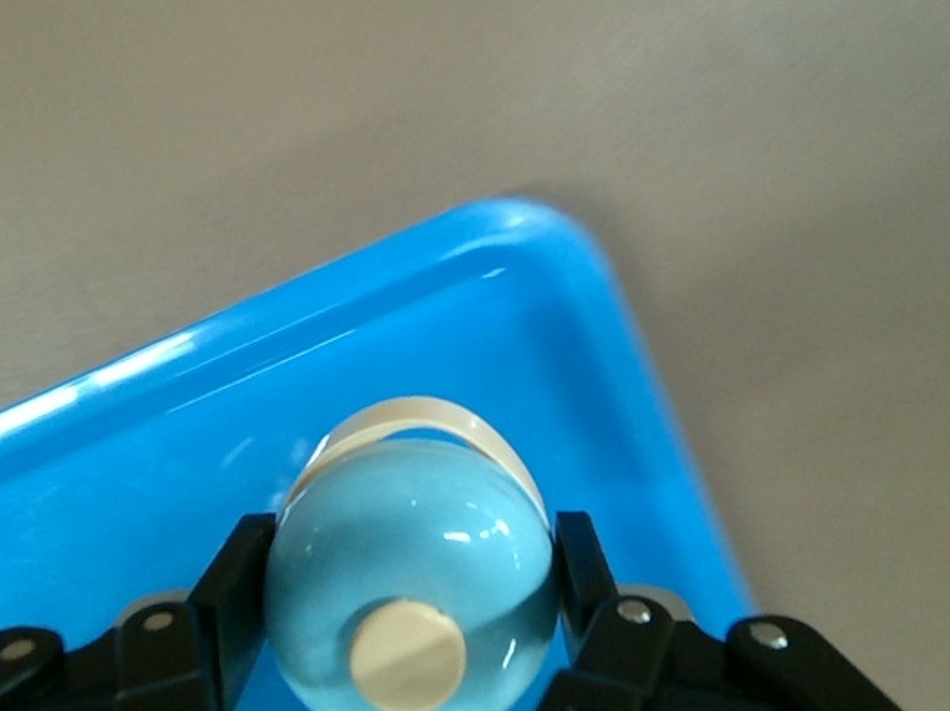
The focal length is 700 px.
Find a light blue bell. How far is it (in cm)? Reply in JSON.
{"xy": [409, 565], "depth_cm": 11.8}
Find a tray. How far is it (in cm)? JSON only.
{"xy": [422, 257], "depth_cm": 21.6}
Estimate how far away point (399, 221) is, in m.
0.249
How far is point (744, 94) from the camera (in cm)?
24.5
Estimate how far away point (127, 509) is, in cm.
25.3
